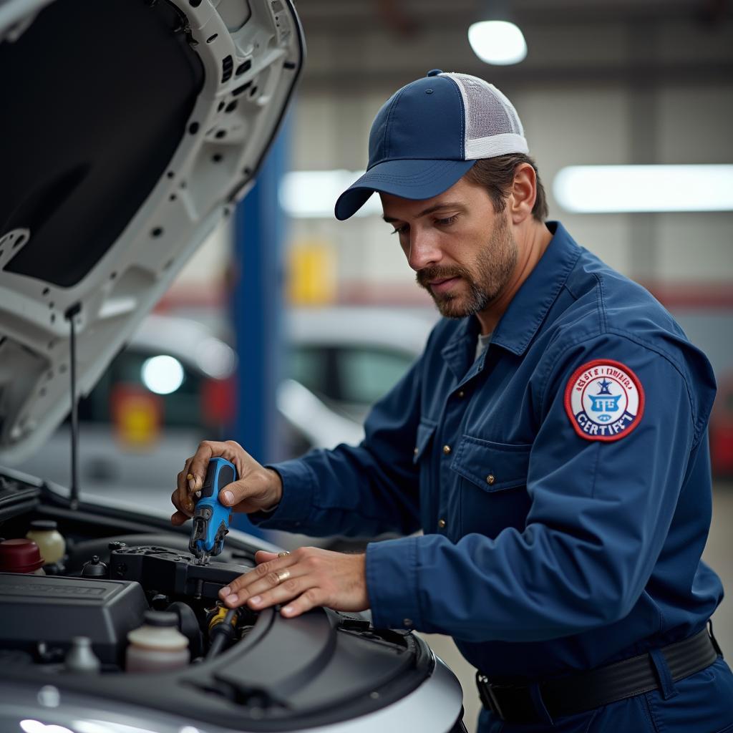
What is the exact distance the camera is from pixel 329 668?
1233mm

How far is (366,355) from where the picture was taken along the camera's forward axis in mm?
5688

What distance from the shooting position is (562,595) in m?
1.19

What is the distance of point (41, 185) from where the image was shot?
1.65 meters

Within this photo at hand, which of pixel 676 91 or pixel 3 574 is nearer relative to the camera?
pixel 3 574

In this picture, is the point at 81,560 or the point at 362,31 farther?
the point at 362,31

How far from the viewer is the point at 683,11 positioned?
370 inches

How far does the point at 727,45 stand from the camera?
938 cm

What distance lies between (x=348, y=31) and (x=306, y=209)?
2.00 meters

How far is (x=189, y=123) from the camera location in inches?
69.4

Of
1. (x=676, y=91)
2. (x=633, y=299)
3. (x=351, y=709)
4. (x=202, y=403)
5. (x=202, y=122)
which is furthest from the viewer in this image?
(x=676, y=91)

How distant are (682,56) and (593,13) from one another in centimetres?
103

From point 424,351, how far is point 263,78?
633 millimetres

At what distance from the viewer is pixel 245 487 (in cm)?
165

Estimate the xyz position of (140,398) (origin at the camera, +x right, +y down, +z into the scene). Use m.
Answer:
(-1.25, 0.18, 5.07)

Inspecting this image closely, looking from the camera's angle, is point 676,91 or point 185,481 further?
point 676,91

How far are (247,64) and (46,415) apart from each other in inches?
40.8

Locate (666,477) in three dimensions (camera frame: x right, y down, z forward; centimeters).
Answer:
(41, 15, 124)

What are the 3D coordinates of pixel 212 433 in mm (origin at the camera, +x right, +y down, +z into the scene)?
(-856, 371, 5082)

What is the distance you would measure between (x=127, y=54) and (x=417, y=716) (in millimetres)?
1141

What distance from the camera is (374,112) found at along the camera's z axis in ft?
32.7

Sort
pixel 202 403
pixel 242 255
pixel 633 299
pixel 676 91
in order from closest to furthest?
pixel 633 299, pixel 242 255, pixel 202 403, pixel 676 91

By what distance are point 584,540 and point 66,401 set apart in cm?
148
